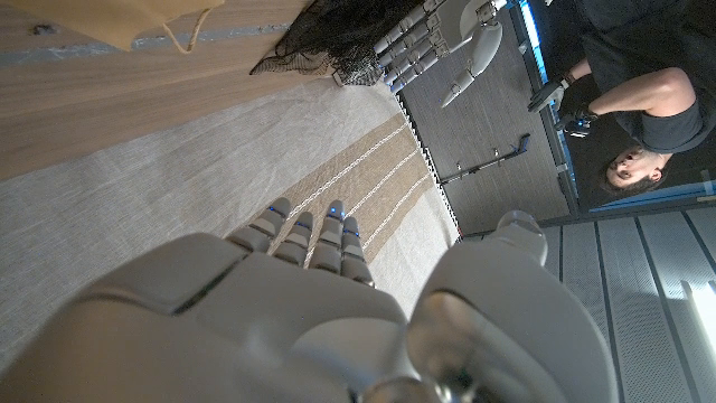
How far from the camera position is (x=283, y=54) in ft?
1.54

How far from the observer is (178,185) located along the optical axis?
49.9 centimetres

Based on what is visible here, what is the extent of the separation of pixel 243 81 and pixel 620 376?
1750 millimetres

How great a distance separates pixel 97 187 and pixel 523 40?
6.886 ft

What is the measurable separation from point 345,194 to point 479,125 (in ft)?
5.29

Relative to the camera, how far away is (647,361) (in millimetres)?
1097

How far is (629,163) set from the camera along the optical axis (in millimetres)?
1461

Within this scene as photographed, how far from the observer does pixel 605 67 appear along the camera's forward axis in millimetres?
1282

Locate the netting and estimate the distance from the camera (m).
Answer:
(337, 39), 0.466 m

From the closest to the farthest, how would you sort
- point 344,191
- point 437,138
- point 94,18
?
point 94,18 < point 344,191 < point 437,138

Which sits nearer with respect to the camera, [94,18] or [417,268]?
[94,18]

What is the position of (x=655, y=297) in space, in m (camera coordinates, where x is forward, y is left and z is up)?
(1.278, -1.498, -0.410)

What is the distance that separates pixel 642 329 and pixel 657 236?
0.69 metres

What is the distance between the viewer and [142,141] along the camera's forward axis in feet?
1.56

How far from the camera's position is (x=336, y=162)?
30.45 inches

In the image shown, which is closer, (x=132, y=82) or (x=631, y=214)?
(x=132, y=82)

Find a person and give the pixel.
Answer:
(638, 102)

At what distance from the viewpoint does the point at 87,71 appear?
0.27 meters

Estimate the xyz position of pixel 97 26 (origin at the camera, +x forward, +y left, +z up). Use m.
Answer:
(0.168, 0.178, 0.115)
